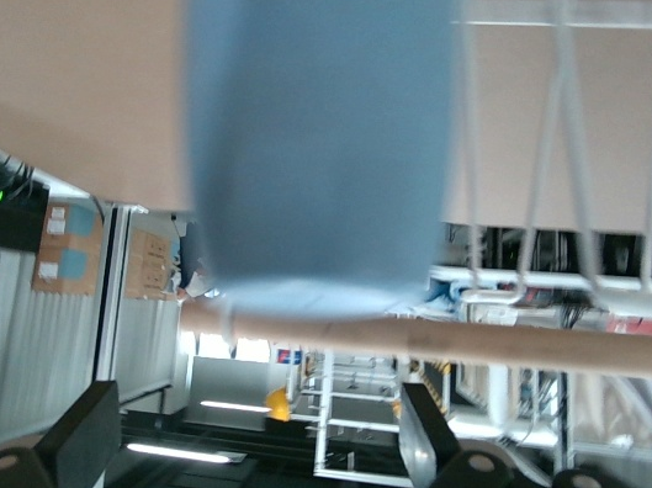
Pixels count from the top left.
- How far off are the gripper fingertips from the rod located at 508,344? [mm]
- approx. 85 mm
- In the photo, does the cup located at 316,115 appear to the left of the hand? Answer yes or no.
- no
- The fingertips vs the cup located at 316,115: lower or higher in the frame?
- lower
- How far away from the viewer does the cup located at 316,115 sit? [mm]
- approx. 108 mm
